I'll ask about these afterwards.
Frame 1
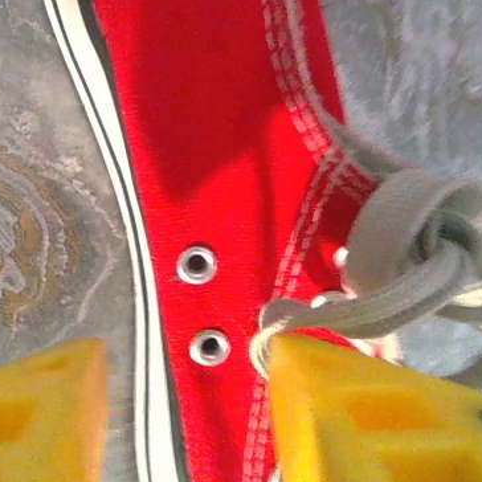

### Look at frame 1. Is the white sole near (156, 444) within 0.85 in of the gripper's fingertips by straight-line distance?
no

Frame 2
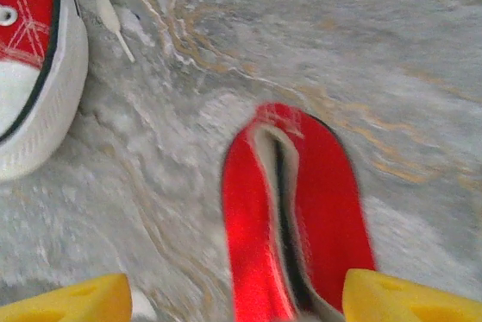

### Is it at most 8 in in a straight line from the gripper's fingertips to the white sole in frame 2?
yes

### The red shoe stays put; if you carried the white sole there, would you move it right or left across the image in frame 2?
right

